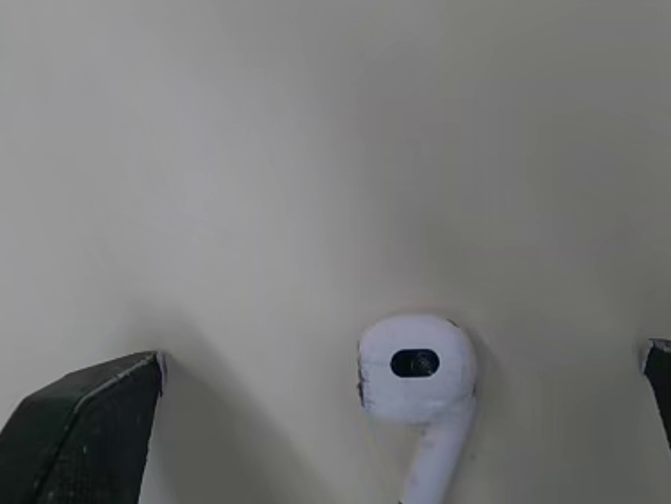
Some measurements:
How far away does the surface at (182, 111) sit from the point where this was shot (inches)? approximately 3.9 in
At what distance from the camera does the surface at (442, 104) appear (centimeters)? approximately 9.7 cm
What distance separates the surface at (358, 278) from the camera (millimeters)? approximately 100 mm
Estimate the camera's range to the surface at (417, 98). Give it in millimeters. approximately 97 mm
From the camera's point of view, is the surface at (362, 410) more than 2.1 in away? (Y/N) Y
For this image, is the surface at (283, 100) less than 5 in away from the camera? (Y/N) Y
